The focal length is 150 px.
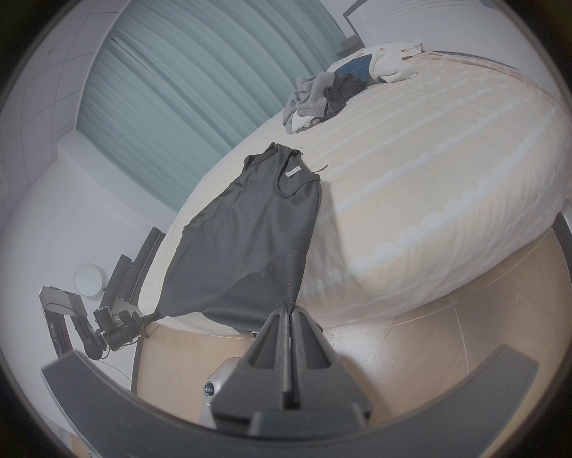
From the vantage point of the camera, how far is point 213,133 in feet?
4.874

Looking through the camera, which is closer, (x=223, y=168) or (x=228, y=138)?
(x=223, y=168)

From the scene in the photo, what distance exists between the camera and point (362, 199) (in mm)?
173

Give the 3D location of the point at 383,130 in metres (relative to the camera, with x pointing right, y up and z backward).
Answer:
(0.175, 0.177, -0.219)

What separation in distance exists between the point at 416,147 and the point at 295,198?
196 mm

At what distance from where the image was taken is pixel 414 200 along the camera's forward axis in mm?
131

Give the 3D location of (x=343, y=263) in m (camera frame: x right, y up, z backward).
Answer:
(0.061, -0.036, -0.156)

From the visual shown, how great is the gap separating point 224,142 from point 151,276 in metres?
1.564

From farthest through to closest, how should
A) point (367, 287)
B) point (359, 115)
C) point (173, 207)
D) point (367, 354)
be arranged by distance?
point (173, 207) > point (367, 354) > point (359, 115) > point (367, 287)

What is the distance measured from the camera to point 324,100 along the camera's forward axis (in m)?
0.357

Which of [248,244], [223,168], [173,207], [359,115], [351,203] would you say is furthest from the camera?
[173,207]

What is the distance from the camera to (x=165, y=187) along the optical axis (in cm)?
198.7

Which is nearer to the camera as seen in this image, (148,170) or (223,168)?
(223,168)

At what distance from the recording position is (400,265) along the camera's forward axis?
12.9 cm

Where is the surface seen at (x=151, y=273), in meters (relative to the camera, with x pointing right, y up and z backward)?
(-0.811, -0.267, -0.728)

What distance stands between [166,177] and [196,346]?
2.195 meters

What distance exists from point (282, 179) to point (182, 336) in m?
1.503

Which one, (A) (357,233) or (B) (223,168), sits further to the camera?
(B) (223,168)

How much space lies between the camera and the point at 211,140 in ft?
5.065

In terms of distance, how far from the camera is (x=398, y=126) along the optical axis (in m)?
0.201

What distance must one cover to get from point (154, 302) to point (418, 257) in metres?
0.776

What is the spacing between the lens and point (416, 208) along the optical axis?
0.126 m
